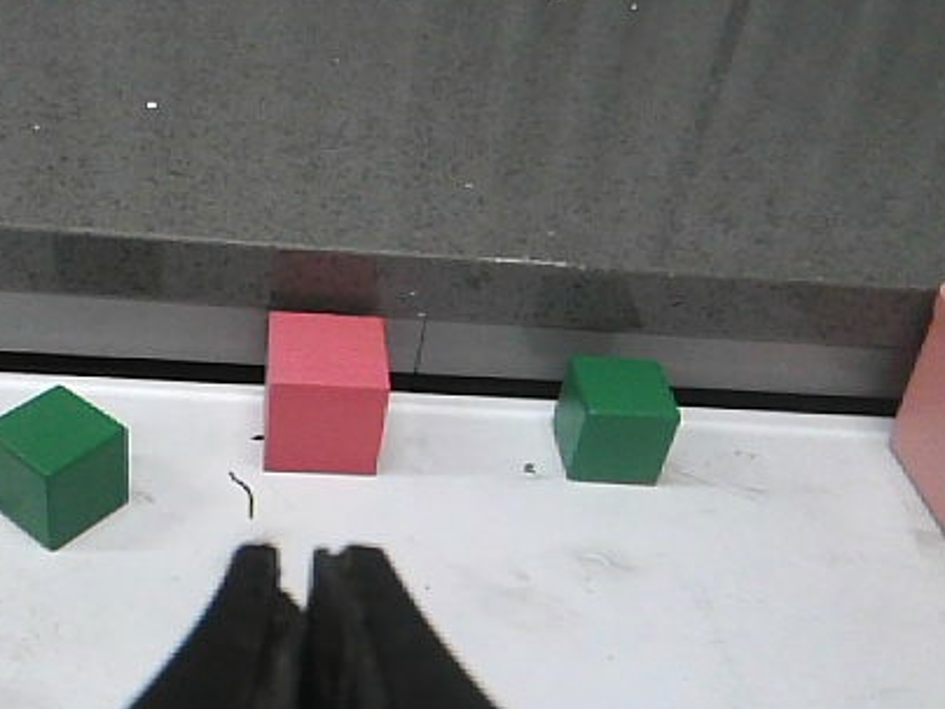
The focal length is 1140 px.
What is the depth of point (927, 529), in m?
0.60
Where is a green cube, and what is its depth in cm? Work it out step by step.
Position in the image: (52, 452)
Endpoints: (19, 407), (95, 520)
Apparent span = √((95 - 19)² + (520 - 407)²) = 136 px
Physical span ≈ 6.4 cm
Distance from the camera = focal length × physical span / apparent span = 1140 × 6.4 / 136 = 53.6 cm
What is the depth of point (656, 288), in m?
0.61
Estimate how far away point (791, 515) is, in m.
0.60
